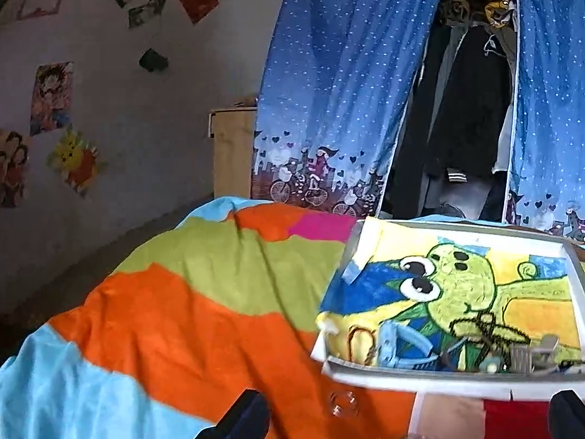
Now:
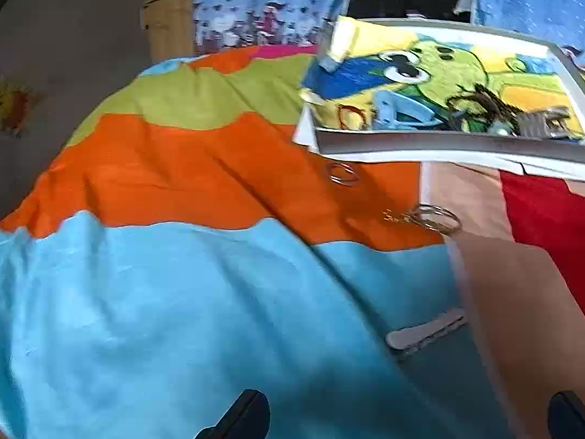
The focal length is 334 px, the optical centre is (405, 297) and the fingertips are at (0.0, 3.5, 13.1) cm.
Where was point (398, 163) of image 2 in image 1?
[397, 392]
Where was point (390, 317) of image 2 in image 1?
out of view
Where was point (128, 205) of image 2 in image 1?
[169, 384]
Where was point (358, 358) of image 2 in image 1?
out of view
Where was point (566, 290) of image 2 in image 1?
out of view
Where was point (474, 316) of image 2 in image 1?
out of view
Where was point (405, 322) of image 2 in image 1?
out of view
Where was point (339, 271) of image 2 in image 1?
out of view
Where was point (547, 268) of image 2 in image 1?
out of view
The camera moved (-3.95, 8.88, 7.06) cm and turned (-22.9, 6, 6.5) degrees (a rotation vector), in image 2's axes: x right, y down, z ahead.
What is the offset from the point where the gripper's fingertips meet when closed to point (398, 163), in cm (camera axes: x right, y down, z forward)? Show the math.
In image 1: (397, 392)
Lens distortion: too large to triangulate
Estimated depth ≈ 30.8 cm
Right of the camera ≈ -0.7 cm
Down from the camera ≈ -13.1 cm
Offset = (right, down, depth) − fingertips = (-0.7, -13.1, 30.8) − (0.0, 3.5, 13.1) = (-0.7, -16.6, 17.7) cm
If I closed now, would that point be between the fingertips? no
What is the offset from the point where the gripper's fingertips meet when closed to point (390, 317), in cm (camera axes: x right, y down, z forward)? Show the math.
In image 1: out of view, so can't triangulate
Estimated depth ≈ 19.3 cm
Right of the camera = (x − centre x) × depth / focal length = (390 − 405) × 19.3 / 334 = -0.9 cm
Down from the camera = (y − centre y) × depth / focal length = (317 − 297) × 19.3 / 334 = 1.2 cm
Offset = (right, down, depth) − fingertips = (-0.9, 1.2, 19.3) − (0.0, 3.5, 13.1) = (-0.9, -2.3, 6.2) cm
If I closed now, would that point be between the fingertips? no
